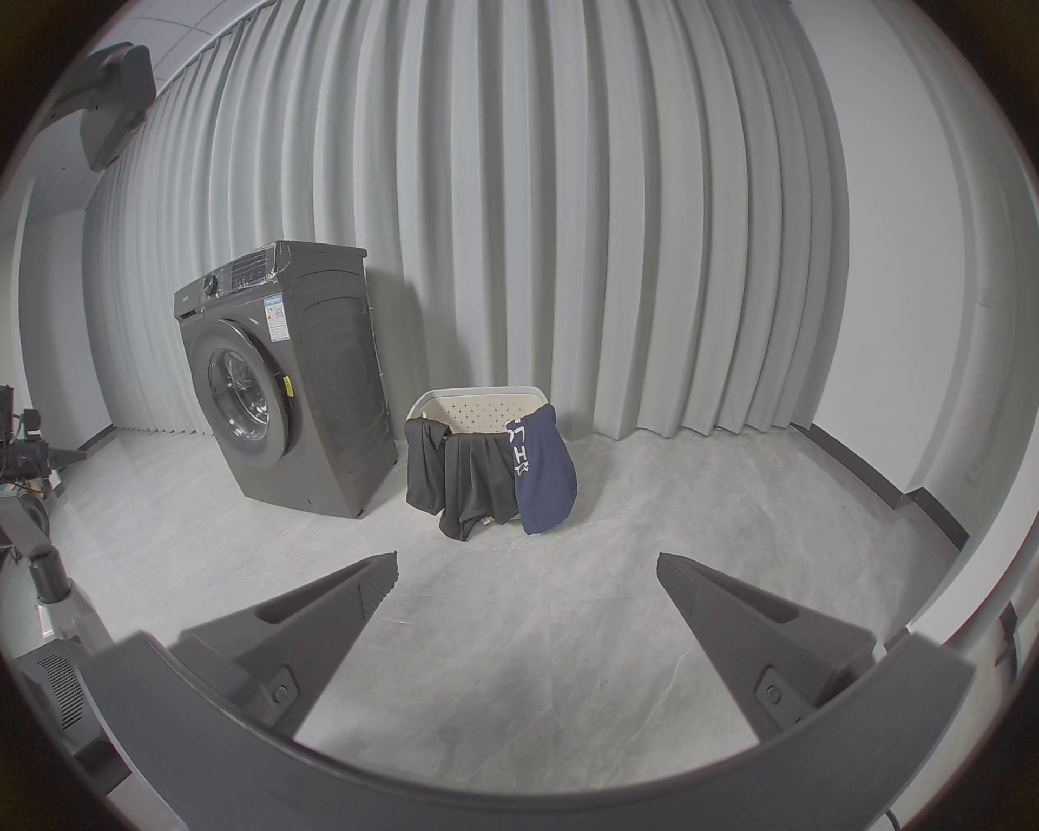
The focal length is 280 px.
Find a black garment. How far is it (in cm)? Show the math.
Position in the image: (478, 460)
Edge pixels: (445, 486), (514, 486)
Apparent size = 514 - 445 = 69 px
Real size ≈ 17.7 cm
Distance from the camera = focal length · real size / apparent size = 280 · 17.7 / 69 = 71.8 cm
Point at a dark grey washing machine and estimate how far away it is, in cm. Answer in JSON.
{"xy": [276, 327], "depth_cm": 53.6}
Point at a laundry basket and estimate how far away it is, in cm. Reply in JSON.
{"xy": [467, 408], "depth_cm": 92.7}
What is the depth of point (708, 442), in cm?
121.8
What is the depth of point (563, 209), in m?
0.895
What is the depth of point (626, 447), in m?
1.214
